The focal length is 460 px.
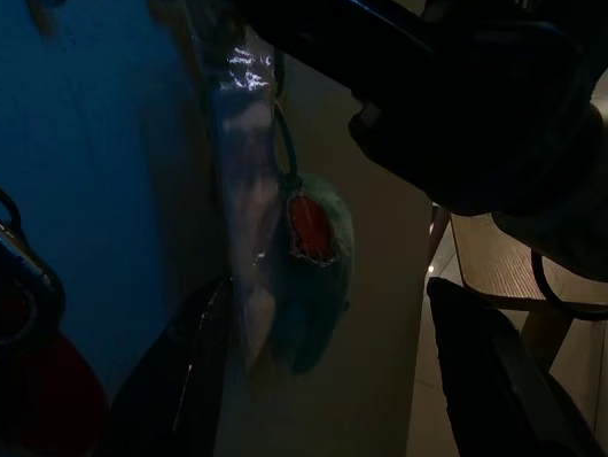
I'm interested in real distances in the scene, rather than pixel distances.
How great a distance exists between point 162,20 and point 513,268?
0.486 meters

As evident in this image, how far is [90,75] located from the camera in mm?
127

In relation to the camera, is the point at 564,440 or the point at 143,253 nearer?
the point at 564,440

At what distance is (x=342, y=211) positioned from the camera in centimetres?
22.2

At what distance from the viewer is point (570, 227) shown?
0.162 metres

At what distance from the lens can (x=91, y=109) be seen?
129 mm

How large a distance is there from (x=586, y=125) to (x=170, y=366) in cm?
14.2

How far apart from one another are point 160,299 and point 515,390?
0.127m

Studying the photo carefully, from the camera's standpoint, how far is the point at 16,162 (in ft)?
0.368

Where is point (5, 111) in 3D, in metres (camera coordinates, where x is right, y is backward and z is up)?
(-0.071, -0.108, 0.028)

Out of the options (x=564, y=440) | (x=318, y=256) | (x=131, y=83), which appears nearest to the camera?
(x=564, y=440)

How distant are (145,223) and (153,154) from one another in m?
0.023

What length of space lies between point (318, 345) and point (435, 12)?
0.154 meters

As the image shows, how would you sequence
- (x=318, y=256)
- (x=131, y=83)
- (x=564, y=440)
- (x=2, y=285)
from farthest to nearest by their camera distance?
(x=318, y=256)
(x=131, y=83)
(x=2, y=285)
(x=564, y=440)

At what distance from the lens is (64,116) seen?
4.81 inches

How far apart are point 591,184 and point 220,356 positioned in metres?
0.131

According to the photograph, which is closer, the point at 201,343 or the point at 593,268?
the point at 201,343

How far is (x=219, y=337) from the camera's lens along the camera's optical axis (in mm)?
98

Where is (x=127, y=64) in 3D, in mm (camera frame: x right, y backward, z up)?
(-53, -137, 49)

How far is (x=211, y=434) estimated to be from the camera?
8.6 cm

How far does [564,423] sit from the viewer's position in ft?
0.220

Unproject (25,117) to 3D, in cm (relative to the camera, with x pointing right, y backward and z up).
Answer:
(-6.9, -11.2, 2.7)
